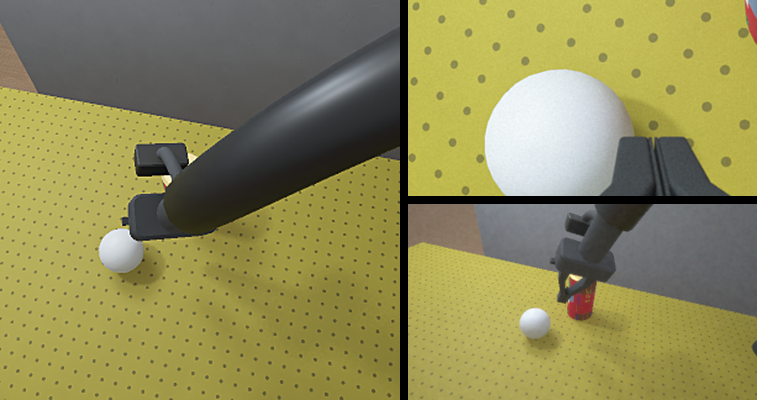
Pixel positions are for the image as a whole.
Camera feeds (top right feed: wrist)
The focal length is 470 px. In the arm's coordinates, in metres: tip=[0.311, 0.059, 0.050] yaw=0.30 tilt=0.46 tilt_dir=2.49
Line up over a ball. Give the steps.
Ball: at (556, 142)
Where the gripper would land: (693, 152)
Gap right in the image ≈ -0.045 m
Gap up in the image ≈ 0.006 m
Image right, in the arm's axes = (cos(yaw), sin(yaw)) = (cos(0.30), sin(0.30)) = (0.955, 0.296)
Image up, in the arm's axes = (-sin(yaw), cos(yaw)) = (-0.296, 0.955)
Move = gap right × image right + gap up × image up = -0.045 × (0.955, 0.296) + 0.006 × (-0.296, 0.955) = (-0.045, -0.008) m
New position = tip + move = (0.311, 0.059) + (-0.045, -0.008) = (0.266, 0.051) m
Length of the move = √((-0.045)² + (-0.008)²) = 0.046 m
Lined up already (within 0.02 m)? 0.046 ≥ 0.02, so no
